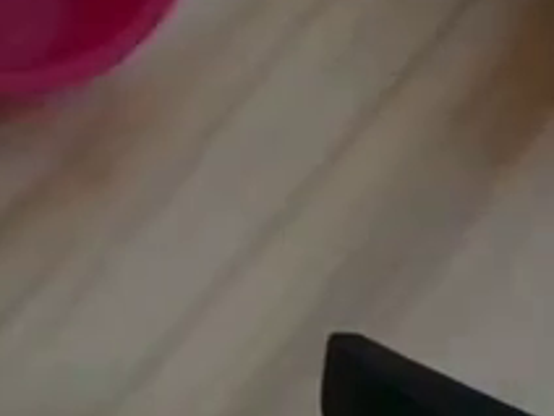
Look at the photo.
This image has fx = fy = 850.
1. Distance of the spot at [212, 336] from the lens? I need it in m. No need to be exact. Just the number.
0.27
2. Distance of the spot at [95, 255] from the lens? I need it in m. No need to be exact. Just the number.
0.26
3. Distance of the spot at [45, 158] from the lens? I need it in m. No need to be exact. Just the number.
0.27
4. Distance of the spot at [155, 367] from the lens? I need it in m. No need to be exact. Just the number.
0.25
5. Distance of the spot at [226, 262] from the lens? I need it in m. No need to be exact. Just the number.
0.28
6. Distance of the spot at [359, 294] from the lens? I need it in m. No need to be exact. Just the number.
0.29
